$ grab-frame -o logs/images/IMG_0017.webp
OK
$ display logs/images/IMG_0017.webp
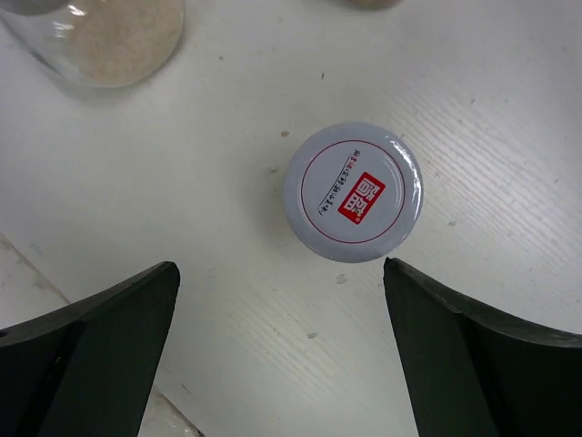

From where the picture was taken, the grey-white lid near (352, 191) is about 0.154 meters away.
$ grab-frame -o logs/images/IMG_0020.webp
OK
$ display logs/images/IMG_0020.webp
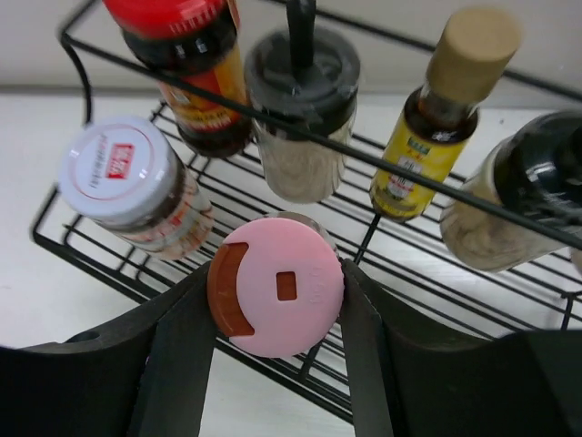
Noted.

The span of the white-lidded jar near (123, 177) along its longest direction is 0.103 meters.
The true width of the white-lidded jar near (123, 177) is 0.058 meters.
